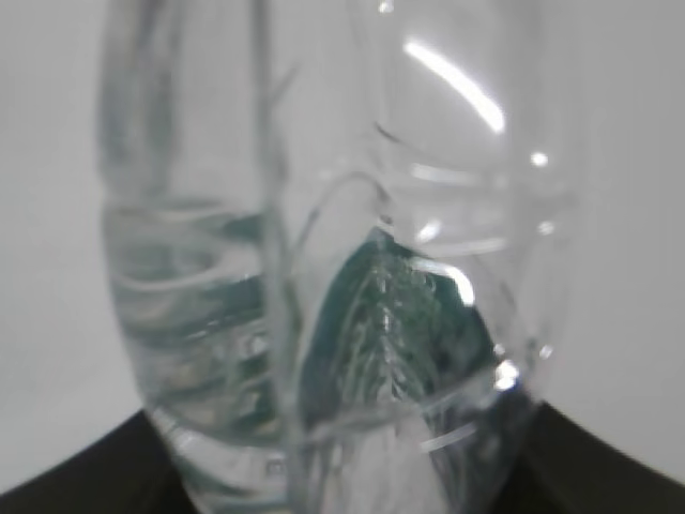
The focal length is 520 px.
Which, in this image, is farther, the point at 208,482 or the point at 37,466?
the point at 37,466

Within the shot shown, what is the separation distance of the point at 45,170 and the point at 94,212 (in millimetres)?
43

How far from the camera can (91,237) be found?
0.29 m

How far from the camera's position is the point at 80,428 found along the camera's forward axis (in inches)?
11.23

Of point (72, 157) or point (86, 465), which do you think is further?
point (72, 157)

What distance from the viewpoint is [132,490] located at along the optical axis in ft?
0.20

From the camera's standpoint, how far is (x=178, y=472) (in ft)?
0.23

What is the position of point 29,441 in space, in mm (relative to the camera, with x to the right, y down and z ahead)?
(-147, 95, 246)

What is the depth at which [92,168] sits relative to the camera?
296 mm

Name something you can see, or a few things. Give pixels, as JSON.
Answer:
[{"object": "bottle", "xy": [353, 269]}]

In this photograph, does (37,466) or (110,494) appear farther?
(37,466)

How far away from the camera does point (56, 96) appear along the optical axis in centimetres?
26.7

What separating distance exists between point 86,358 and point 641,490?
29.1 cm

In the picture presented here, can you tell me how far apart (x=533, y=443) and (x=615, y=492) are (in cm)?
1.4

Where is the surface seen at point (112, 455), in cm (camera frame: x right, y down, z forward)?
(-3.1, 2.9, 7.1)

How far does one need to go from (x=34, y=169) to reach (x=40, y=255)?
1.61 inches

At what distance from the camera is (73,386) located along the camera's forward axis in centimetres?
27.9

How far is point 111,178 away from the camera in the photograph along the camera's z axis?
0.30 m
